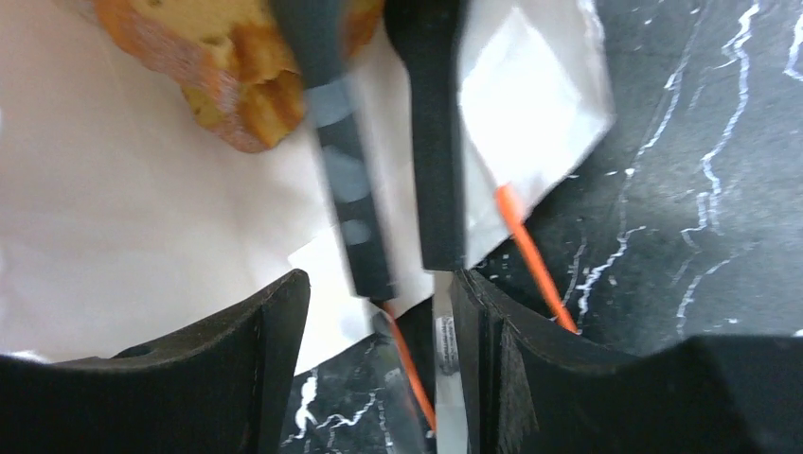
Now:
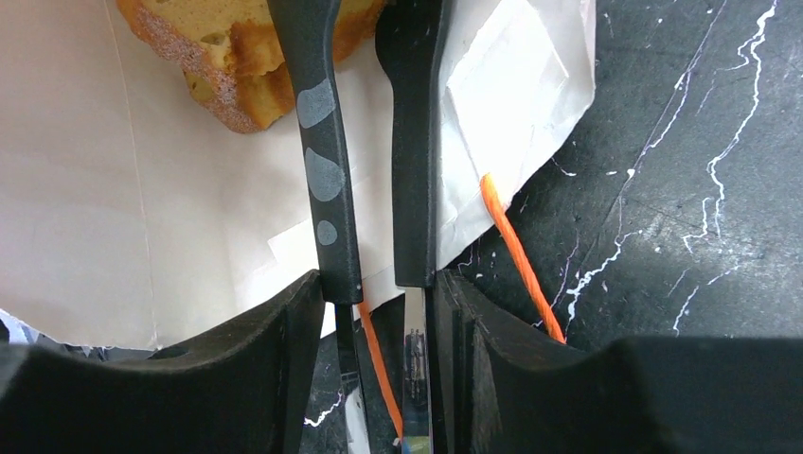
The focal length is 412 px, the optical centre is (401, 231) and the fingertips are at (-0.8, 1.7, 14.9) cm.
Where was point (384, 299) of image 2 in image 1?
[411, 303]
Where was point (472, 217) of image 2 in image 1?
[488, 227]
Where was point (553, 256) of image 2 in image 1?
[561, 255]
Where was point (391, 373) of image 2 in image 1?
[421, 371]
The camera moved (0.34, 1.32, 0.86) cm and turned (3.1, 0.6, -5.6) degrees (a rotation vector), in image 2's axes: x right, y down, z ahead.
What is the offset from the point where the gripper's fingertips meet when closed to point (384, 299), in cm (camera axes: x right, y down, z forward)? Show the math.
Same point in image 1: (411, 303)
Lens distortion: small
Corrected for the turn = (411, 303) rotated by (-3.1, -0.6, 5.6) degrees = (399, 327)
Parallax in y = 327 - 299 = 28 px
Pixels from centre = 327 - 231 = 96 px
Depth = (focal length * move down - pixels from centre * move ahead) / parallax = (412 * 1.32 - 96 * 0.86) / 28 = (543.84 - 82.56) / 28 = 461.28 / 28 = 16.5 cm
Right of the camera = (x - centre x) * depth / focal length = (384 - 401) * 16.5 / 412 = -0.7 cm
Down from the camera = (y - centre y) * depth / focal length = (299 - 231) * 16.5 / 412 = 2.7 cm
From the fingertips = (right, down, depth) - fingertips = (-0.7, 2.7, 16.5) - (-0.8, 1.7, 14.9) = (0.1, 1.0, 1.6) cm
Between the fingers? no
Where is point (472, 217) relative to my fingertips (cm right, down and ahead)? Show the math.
Same point in image 1: (488, 227)
Lens distortion: small
Corrected for the turn = (488, 227) rotated by (-3.1, -0.6, 5.6) degrees = (483, 258)
Parallax in y = 258 - 217 = 41 px
Pixels from centre = 258 - 231 = 27 px
Depth = (focal length * move down - pixels from centre * move ahead) / parallax = (412 * 1.32 - 27 * 0.86) / 41 = (543.84 - 23.22) / 41 = 520.62 / 41 = 12.7 cm
Right of the camera = (x - centre x) * depth / focal length = (472 - 401) * 12.7 / 412 = 2.2 cm
Down from the camera = (y - centre y) * depth / focal length = (217 - 231) * 12.7 / 412 = -0.4 cm
From the fingertips = (right, down, depth) - fingertips = (2.2, -0.4, 12.7) - (-0.8, 1.7, 14.9) = (3.0, -2.1, -2.2) cm
Between the fingers? no
